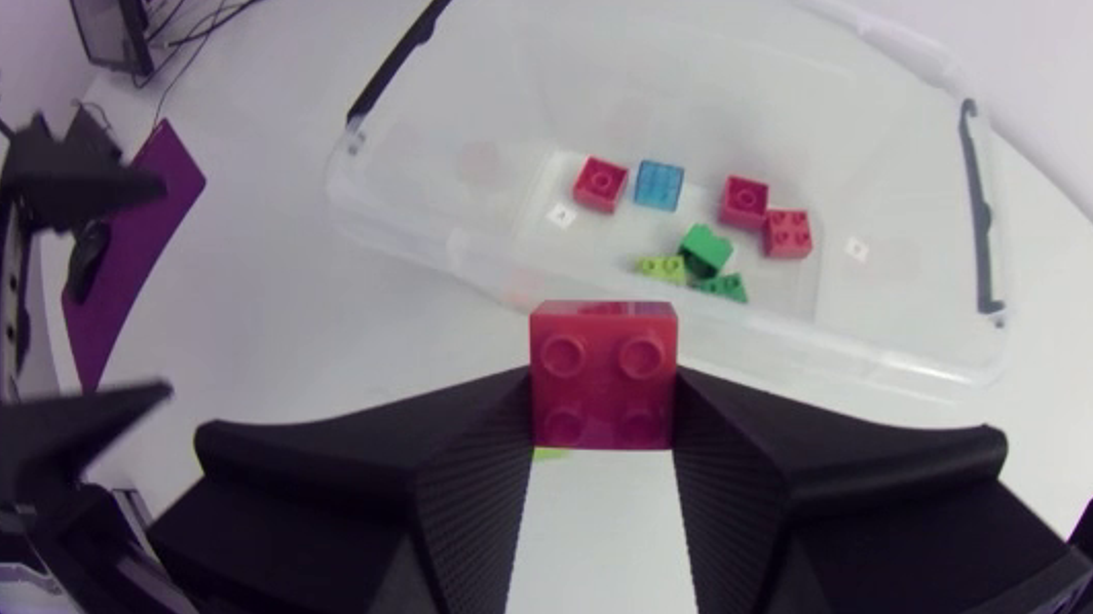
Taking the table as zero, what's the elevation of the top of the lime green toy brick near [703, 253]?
1.3 inches
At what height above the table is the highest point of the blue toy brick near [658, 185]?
1.2 inches
